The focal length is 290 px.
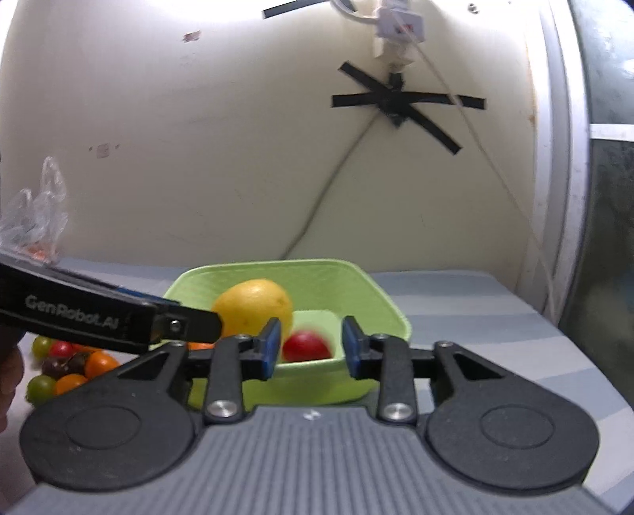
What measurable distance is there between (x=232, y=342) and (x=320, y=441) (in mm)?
61

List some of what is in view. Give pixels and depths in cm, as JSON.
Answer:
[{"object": "striped cloth", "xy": [476, 309], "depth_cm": 29.6}]

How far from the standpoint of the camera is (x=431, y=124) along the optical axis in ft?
1.19

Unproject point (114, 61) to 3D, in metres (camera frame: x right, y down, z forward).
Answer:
(-0.359, -0.356, 0.364)

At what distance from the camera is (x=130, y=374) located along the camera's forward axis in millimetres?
68

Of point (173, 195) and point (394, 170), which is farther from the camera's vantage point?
point (173, 195)

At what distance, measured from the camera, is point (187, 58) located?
36.1 centimetres

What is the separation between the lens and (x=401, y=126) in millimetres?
370

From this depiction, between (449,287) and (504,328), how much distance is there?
0.12 metres

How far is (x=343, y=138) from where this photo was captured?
15.13 inches

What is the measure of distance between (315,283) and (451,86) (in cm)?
33.9

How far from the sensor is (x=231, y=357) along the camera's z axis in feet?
0.28

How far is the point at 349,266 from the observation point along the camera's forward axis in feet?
0.94

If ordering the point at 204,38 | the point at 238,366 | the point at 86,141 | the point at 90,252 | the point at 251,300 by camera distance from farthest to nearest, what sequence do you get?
1. the point at 90,252
2. the point at 86,141
3. the point at 204,38
4. the point at 251,300
5. the point at 238,366

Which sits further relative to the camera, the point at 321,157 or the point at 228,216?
the point at 228,216

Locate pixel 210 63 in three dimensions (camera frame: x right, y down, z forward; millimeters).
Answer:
(-151, -291, 363)

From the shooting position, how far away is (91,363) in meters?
0.16

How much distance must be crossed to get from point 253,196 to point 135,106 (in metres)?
0.27
